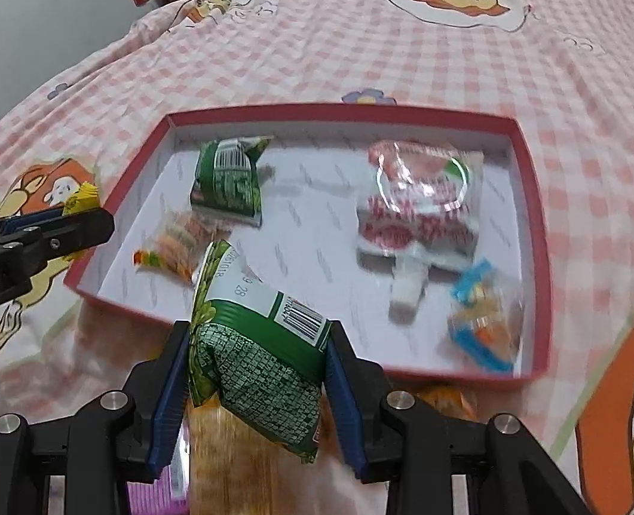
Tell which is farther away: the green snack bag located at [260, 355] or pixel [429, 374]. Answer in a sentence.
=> Pixel [429, 374] is the more distant one.
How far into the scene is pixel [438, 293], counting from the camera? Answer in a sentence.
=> The depth is 19.5 cm.
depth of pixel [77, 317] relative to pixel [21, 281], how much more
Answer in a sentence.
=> It's 13.0 cm farther away.
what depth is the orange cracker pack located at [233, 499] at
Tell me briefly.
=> About 13.6 cm from the camera.
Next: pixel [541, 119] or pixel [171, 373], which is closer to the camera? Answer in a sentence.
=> Pixel [171, 373] is closer.
